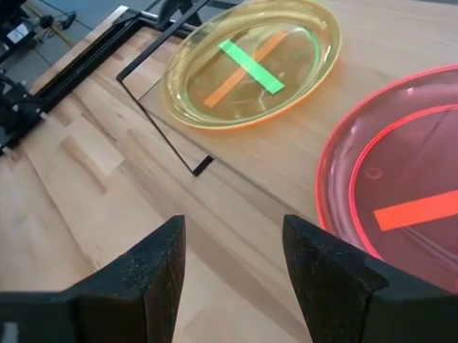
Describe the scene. A black two-fingered gripper reaches over a light wooden surface. Two round, translucent plates, one yellowish and one pinkish-red, sit on it with strips of colored tape on them. Some black equipment and a thin black frame are visible toward the upper left.
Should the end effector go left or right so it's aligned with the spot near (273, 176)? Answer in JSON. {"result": "right"}
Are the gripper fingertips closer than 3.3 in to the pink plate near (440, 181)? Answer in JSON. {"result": false}
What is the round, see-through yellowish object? A plate with tape on it
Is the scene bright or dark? Bright and evenly lit
